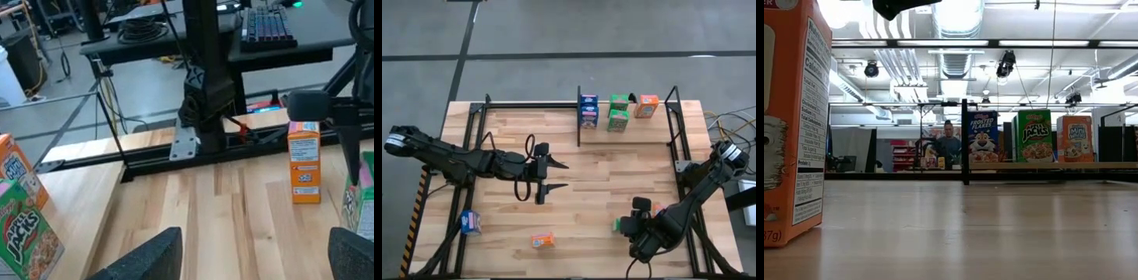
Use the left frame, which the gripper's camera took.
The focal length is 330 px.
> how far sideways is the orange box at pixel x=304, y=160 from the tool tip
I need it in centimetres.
right 9.5 centimetres
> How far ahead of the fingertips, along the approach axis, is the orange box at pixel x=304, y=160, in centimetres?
34.0 centimetres
